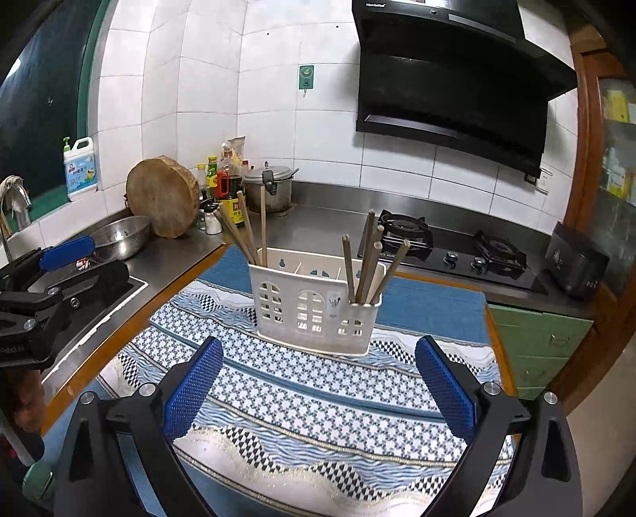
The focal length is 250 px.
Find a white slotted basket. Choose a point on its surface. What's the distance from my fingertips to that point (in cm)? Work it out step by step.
Where the fingertips would meet: at (318, 338), depth ≈ 12.9 cm
White slotted basket: at (303, 308), depth ≈ 34.8 cm
Forward = object depth − fingertip depth = 34.8 − 12.9 = 21.9 cm
Right of the fingertips ≈ -2.0 cm
Down from the fingertips ≈ 1.7 cm
Total distance = √(forward² + right² + down²) = √(21.9² + (-2.0)² + 1.7²) = 22.1 cm
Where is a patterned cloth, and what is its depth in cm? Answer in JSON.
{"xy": [305, 433], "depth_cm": 26.4}
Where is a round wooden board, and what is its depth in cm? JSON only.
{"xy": [162, 191], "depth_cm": 69.9}
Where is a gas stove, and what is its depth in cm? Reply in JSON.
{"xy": [464, 252], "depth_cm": 82.3}
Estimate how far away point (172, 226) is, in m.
0.76
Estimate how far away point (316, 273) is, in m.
0.39
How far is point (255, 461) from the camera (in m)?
0.22
